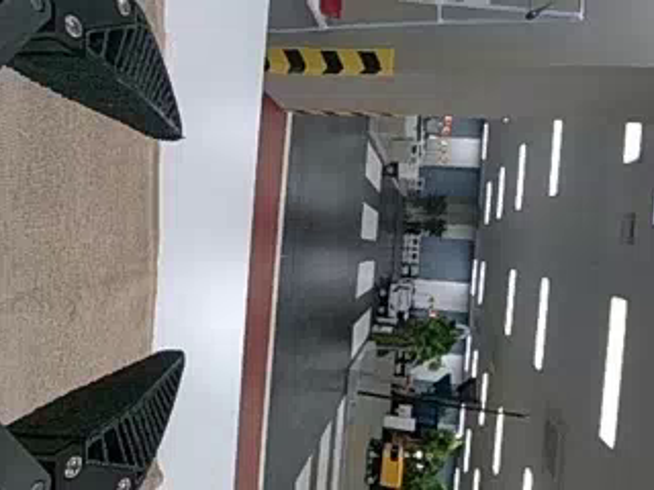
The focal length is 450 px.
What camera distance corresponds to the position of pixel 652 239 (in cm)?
319.8

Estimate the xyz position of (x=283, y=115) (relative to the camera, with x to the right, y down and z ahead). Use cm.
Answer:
(-29.7, -89.6, 308.1)

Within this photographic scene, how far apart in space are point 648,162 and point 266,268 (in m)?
3.08

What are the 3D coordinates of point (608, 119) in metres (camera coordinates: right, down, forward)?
(1.658, -0.743, 2.491)

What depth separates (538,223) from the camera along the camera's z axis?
6767mm

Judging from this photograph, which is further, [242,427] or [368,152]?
[368,152]

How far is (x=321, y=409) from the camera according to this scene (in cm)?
496.7

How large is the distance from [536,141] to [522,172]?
88.9 centimetres

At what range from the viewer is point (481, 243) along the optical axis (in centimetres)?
961.1

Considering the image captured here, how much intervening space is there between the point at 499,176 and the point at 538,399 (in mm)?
4963

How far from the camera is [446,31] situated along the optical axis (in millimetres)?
2042

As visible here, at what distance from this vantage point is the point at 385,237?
9532mm

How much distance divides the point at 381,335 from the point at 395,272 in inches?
88.13

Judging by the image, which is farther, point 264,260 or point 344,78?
point 264,260

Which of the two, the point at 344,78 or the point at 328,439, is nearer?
the point at 344,78

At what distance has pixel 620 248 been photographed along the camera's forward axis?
3.75 meters

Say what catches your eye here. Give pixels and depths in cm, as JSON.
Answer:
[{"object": "towel", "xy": [74, 235], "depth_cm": 30.5}]

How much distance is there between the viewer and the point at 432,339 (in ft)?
29.04
